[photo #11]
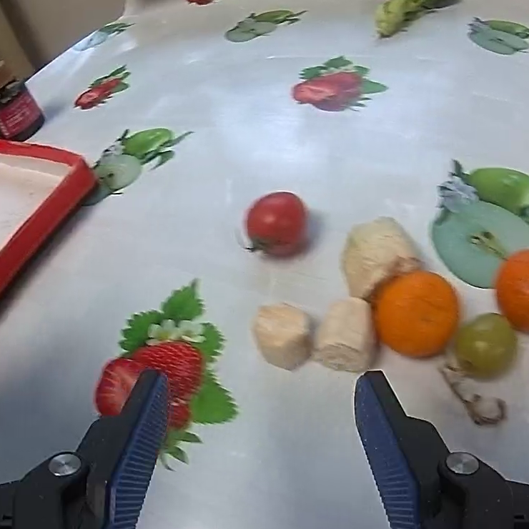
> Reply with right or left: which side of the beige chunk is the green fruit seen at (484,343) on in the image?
right
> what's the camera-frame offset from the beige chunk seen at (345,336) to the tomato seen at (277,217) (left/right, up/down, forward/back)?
left by 2.5 cm, up by 5.2 cm, forward by 4.5 cm
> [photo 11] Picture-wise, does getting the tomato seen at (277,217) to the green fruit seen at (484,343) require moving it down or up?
down
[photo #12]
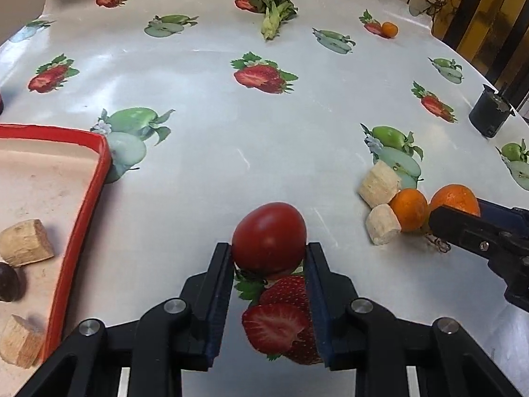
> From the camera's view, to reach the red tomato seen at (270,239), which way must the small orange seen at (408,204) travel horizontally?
left
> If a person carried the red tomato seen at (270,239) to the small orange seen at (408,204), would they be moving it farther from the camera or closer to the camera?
farther
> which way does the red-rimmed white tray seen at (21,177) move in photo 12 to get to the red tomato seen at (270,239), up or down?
down
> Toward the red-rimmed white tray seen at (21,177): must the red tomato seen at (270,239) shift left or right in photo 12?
left
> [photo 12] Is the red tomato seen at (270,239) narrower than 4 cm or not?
yes
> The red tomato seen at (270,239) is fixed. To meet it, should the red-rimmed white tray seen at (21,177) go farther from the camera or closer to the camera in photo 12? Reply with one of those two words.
closer
